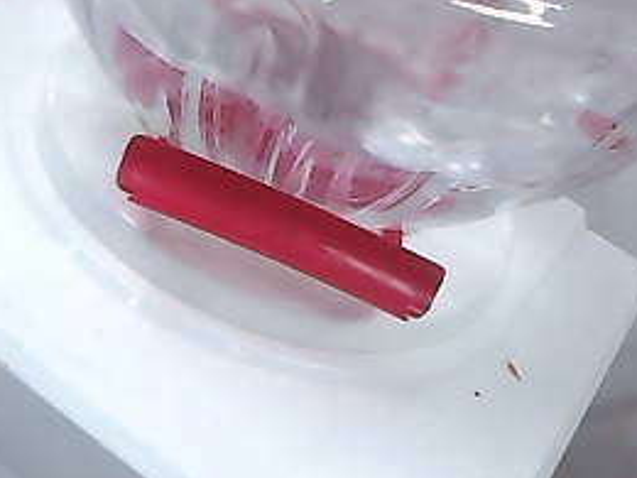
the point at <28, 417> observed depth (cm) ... 33.9
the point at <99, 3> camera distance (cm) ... 32.5
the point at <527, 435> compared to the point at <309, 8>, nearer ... point at <309, 8>
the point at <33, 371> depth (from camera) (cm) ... 33.5
